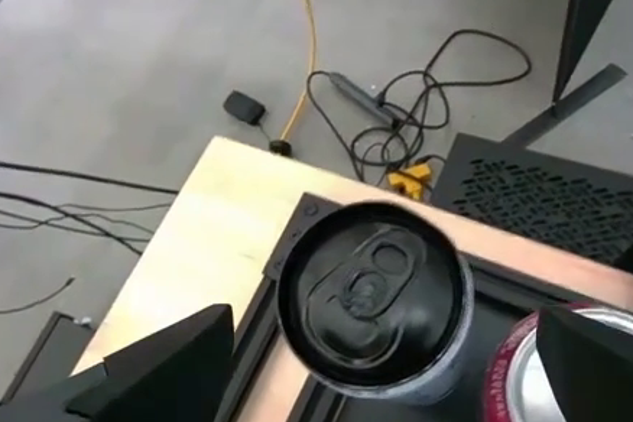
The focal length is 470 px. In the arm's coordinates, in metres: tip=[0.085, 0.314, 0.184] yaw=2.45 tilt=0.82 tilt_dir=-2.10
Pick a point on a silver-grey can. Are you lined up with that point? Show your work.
Silver-grey can: pixel (375, 308)
Spot straight below the gripper: (398, 361)
Error right in the picture ≈ -0.006 m
Error up in the picture ≈ 0.016 m
Picture right, in the arm's axes = (cos(yaw), sin(yaw)) = (cos(2.45), sin(2.45)) = (-0.770, 0.638)
Picture up, in the arm's axes = (-sin(yaw), cos(yaw)) = (-0.638, -0.770)
Move = error right × picture right + error up × picture up = -0.006 × (-0.770, 0.638) + 0.016 × (-0.638, -0.770) = (-0.006, -0.016) m
Goal = tip + move = (0.085, 0.314) + (-0.006, -0.016) = (0.079, 0.298) m
Length of the move = √((-0.006)² + (-0.016)²) = 0.017 m
Lined up (within 0.02 m)? 0.017 < 0.02, so yes
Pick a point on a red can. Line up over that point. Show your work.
Red can: pixel (539, 402)
Spot straight below the gripper: (398, 361)
Error right in the picture ≈ 0.045 m
Error up in the picture ≈ -0.008 m
Picture right, in the arm's axes = (cos(yaw), sin(yaw)) = (cos(2.45), sin(2.45)) = (-0.770, 0.638)
Picture up, in the arm's axes = (-sin(yaw), cos(yaw)) = (-0.638, -0.770)
Move = error right × picture right + error up × picture up = 0.045 × (-0.770, 0.638) + (-0.008) × (-0.638, -0.770) = (-0.030, 0.035) m
Goal = tip + move = (0.085, 0.314) + (-0.030, 0.035) = (0.055, 0.349) m
Length of the move = √((-0.030)² + 0.035²) = 0.046 m
Lined up before moving (within 0.02 m)? 0.046 ≥ 0.02, so no
